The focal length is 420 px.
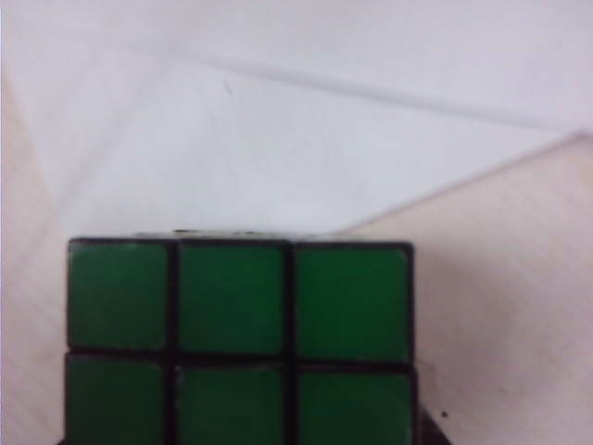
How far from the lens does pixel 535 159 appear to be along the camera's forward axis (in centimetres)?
12.6

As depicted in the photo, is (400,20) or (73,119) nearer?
(400,20)

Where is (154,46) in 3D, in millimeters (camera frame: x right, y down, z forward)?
(-52, -62, 151)

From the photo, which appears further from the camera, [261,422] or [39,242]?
[39,242]

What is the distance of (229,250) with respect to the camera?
0.09m

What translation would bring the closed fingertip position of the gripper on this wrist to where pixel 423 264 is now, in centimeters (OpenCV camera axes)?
(4.7, -2.3, 3.7)

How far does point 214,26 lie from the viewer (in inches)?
5.74

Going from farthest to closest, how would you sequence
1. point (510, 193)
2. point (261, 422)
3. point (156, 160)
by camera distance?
point (156, 160) > point (510, 193) > point (261, 422)

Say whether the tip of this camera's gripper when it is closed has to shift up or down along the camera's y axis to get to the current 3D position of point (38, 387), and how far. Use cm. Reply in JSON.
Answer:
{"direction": "down", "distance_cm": 2.7}

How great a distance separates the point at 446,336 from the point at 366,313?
61 mm

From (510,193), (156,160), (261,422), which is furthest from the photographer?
(156,160)

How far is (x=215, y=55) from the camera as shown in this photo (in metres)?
0.15

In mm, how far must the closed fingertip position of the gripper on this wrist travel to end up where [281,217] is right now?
60

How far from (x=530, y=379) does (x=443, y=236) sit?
0.163 ft

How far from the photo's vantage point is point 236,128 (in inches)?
5.70

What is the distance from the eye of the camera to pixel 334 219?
5.45 inches

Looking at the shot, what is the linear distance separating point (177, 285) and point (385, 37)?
3.94 inches

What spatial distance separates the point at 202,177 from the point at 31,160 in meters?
0.07

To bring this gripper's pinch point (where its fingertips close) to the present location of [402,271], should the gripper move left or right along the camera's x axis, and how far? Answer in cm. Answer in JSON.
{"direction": "right", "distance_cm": 2.9}

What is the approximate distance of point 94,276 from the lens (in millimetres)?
89

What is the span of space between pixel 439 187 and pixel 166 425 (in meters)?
0.10

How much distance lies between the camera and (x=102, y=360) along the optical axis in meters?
0.09

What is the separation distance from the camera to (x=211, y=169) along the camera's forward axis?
14.7 centimetres

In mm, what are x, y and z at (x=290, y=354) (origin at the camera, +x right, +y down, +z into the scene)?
(-2, 27, 84)

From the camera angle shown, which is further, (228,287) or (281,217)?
(281,217)

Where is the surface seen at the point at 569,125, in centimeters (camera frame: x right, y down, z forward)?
(7.8, -2.8, 12.4)

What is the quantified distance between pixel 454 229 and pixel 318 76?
0.216ft
